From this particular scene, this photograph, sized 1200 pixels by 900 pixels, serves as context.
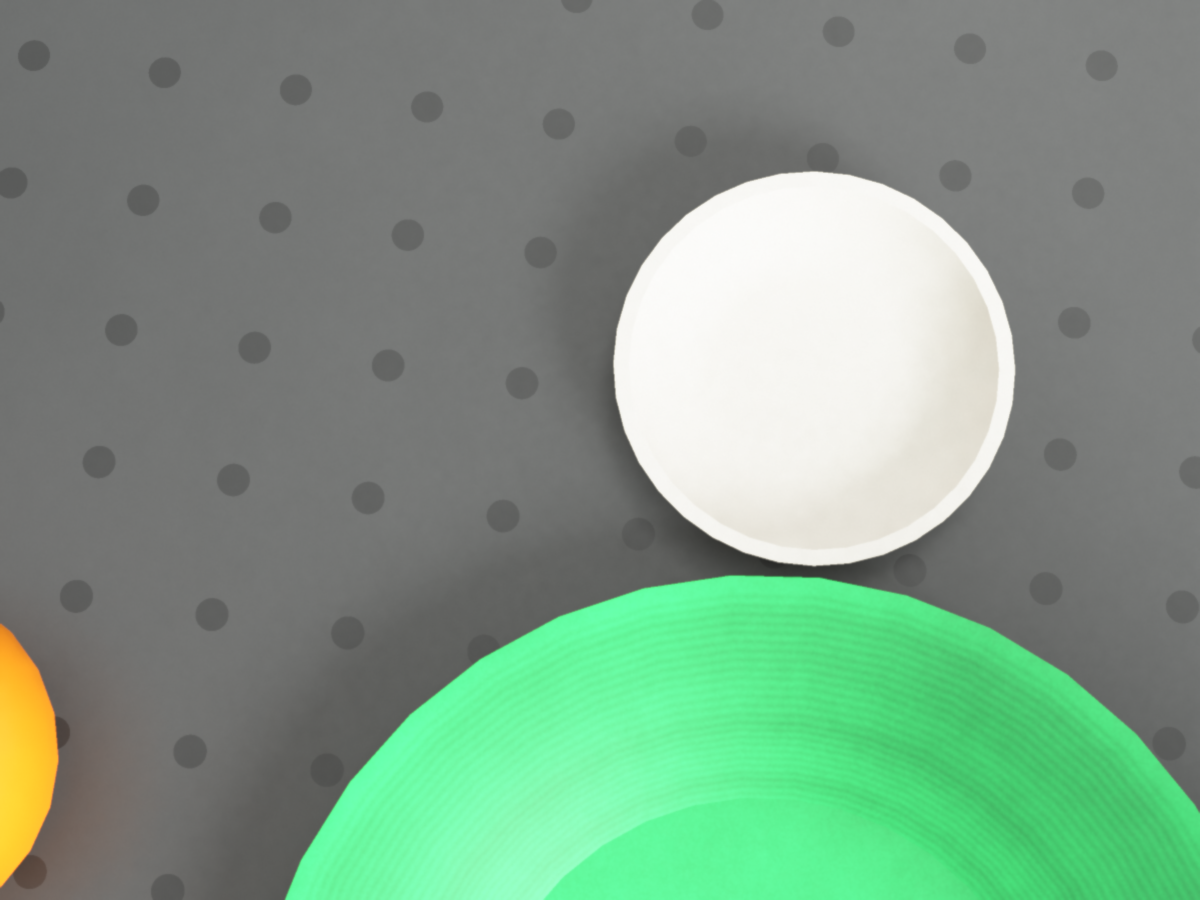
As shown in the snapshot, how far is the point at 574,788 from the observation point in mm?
490

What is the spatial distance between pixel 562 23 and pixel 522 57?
0.44 inches

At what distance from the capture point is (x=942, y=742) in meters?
0.489

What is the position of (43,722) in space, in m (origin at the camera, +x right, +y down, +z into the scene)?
(-0.103, 0.050, 0.465)

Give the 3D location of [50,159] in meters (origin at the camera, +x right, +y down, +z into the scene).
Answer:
(-0.113, -0.060, 0.520)

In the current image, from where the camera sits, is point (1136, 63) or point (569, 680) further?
point (1136, 63)

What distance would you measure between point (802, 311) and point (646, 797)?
4.05 inches

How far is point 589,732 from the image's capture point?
1.605 ft

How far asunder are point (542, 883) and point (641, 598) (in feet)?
0.194

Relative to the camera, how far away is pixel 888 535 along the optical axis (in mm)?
490

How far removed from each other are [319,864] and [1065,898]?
0.472ft

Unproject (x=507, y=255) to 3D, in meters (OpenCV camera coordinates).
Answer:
(-0.019, -0.040, 0.517)

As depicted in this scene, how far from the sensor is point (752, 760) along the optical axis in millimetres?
493

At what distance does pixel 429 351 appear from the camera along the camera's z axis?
0.513m

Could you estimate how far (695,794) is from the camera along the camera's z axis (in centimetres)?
49.4

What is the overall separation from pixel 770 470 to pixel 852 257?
47mm

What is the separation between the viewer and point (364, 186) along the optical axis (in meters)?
0.519

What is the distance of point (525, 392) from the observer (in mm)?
512

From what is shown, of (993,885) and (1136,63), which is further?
(1136,63)

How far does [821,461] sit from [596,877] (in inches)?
3.70
